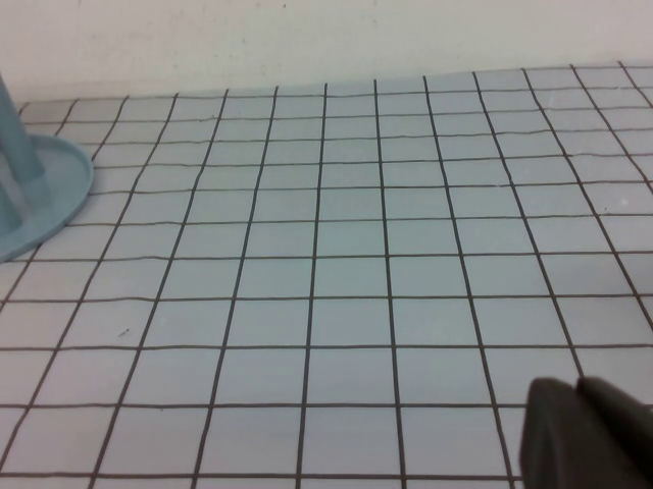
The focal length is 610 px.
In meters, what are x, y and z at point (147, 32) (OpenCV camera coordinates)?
(-0.130, -0.168, 0.474)

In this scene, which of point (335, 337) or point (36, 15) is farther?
point (36, 15)

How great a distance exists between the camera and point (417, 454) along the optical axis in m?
0.259

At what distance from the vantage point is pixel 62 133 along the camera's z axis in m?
0.460

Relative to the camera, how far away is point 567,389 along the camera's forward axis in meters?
0.106

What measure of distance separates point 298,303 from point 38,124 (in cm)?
27.6

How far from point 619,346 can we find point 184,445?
0.684ft

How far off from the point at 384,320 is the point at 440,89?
26.0 centimetres

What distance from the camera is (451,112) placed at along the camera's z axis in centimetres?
47.3

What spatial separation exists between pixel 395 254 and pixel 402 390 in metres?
0.094

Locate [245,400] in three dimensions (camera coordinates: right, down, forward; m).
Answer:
(-0.033, 0.068, 0.280)

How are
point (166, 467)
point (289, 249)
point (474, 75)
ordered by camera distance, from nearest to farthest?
point (166, 467) < point (289, 249) < point (474, 75)

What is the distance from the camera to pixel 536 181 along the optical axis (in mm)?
403

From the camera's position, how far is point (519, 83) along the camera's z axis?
1.661ft

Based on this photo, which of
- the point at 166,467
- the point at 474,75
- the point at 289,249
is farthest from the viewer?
the point at 474,75

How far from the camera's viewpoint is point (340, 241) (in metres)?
0.362

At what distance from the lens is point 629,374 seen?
0.287 metres

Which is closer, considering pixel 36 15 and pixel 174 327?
pixel 174 327

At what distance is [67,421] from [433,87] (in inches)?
14.67

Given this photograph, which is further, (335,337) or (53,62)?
(53,62)

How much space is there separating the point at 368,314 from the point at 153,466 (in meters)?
0.126

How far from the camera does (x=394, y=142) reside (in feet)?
1.457

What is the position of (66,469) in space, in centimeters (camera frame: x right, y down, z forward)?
(-10.4, 9.0, 25.7)
